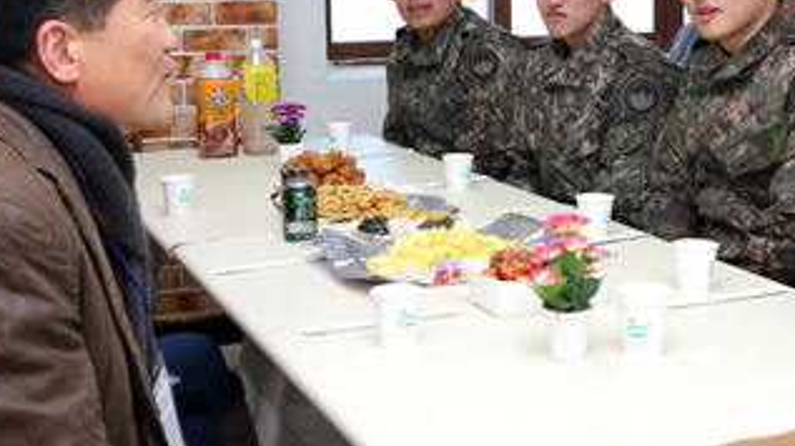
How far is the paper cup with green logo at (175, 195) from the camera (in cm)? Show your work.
Endpoints: (177, 174), (177, 216)
Real size ≈ 9.9 cm
Apparent size = 216 − 174 = 42 px
Focal length ≈ 1040 px
Depth = focal length × real size / apparent size = 1040 × 9.9 / 42 = 245.1 cm
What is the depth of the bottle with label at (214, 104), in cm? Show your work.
Endpoints: (214, 51), (219, 157)
Real size ≈ 34.5 cm
Apparent size = √((219 − 214)² + (157 − 51)²) = 106 px
Depth = focal length × real size / apparent size = 1040 × 34.5 / 106 = 338.5 cm
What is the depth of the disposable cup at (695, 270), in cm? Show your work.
Endpoints: (695, 238), (695, 296)
Real size ≈ 9.9 cm
Apparent size = 296 − 238 = 58 px
Depth = focal length × real size / apparent size = 1040 × 9.9 / 58 = 177.5 cm
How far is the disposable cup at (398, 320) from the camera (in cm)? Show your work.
Endpoints: (395, 283), (395, 349)
Real size ≈ 9.8 cm
Apparent size = 349 − 283 = 66 px
Depth = focal length × real size / apparent size = 1040 × 9.8 / 66 = 154.4 cm
